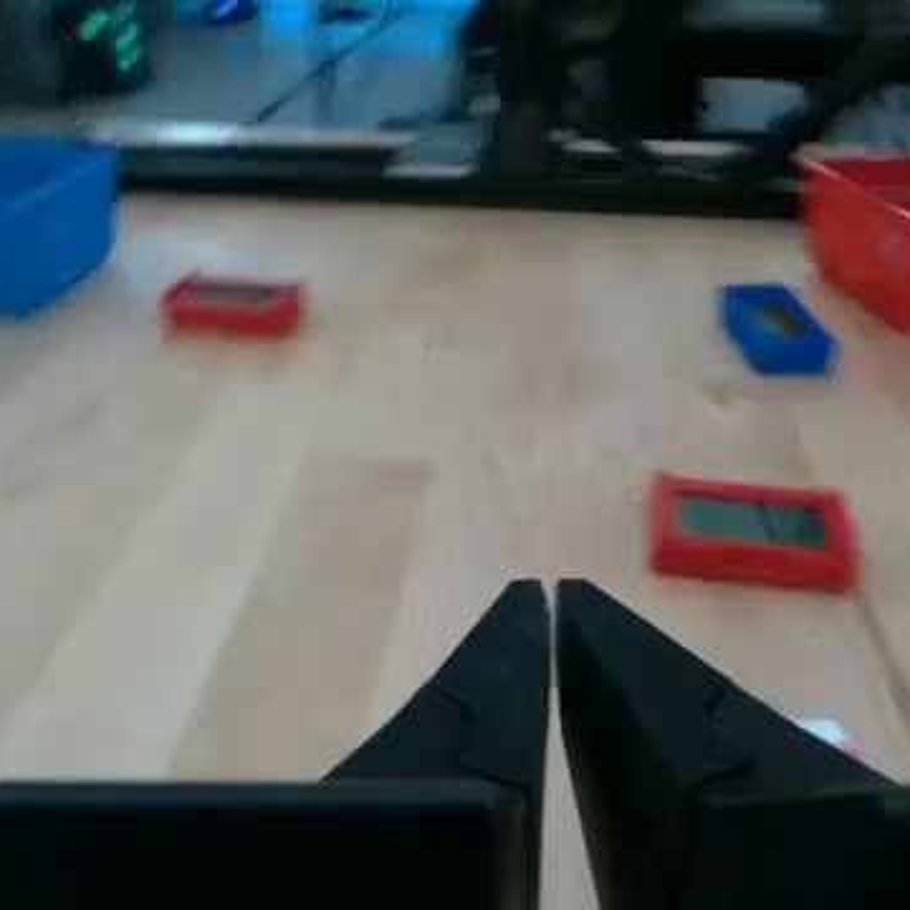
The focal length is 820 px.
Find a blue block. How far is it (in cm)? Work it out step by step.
Pixel: (789, 352)
Opposite edges: (724, 328), (825, 328)
Apparent span = 825 - 724 = 101 px
Physical span ≈ 4.4 cm
Depth = focal length × physical span / apparent span = 820 × 4.4 / 101 = 35.7 cm
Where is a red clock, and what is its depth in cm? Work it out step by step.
Pixel: (739, 532)
Opposite edges: (651, 522), (854, 543)
Apparent span = √((854 - 651)² + (543 - 522)²) = 204 px
Physical span ≈ 6.2 cm
Depth = focal length × physical span / apparent span = 820 × 6.2 / 204 = 24.9 cm
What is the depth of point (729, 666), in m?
0.229
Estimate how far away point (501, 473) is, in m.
0.302
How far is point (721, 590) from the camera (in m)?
0.254
